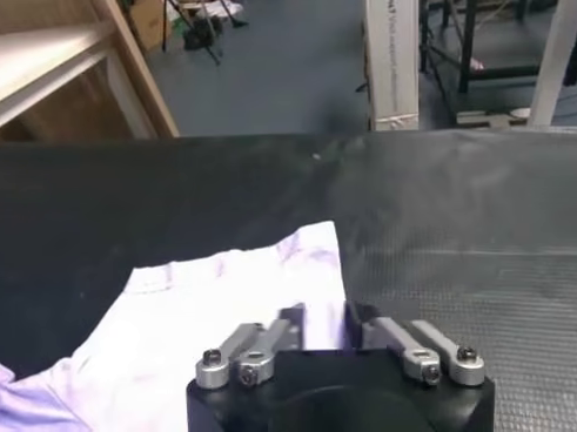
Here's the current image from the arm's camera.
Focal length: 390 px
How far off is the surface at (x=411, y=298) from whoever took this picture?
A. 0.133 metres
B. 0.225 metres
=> B
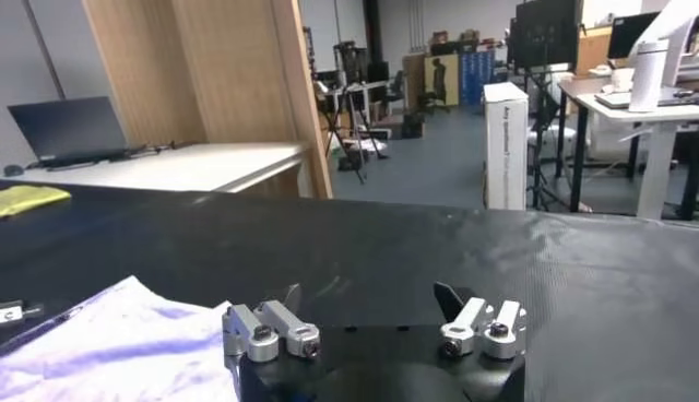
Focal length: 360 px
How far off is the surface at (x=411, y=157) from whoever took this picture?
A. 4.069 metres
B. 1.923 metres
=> A
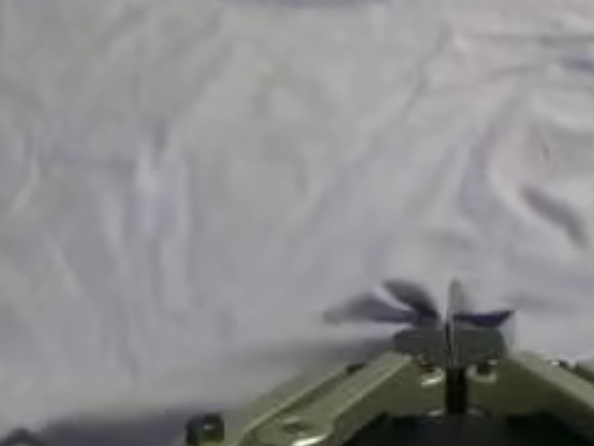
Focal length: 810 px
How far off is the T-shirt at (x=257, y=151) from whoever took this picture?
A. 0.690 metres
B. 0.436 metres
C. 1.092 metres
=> B
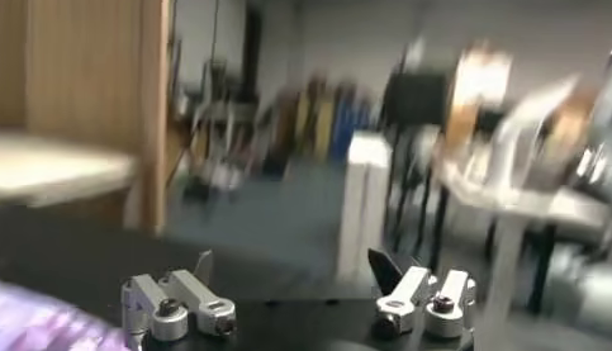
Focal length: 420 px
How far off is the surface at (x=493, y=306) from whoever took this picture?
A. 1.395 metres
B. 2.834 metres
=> A
